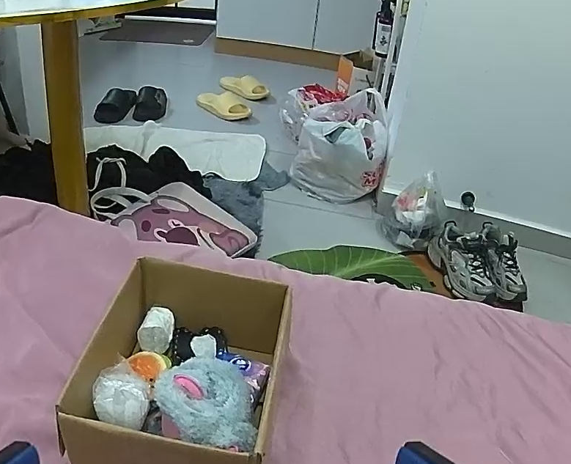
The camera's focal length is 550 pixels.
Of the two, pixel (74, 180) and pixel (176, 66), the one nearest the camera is pixel (74, 180).
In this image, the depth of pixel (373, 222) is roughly 1.6 m.
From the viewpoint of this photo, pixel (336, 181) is 1.6 m away.
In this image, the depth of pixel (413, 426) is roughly 0.5 m.
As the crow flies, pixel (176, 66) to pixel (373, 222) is 1.4 m.
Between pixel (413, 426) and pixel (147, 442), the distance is 0.3 m.
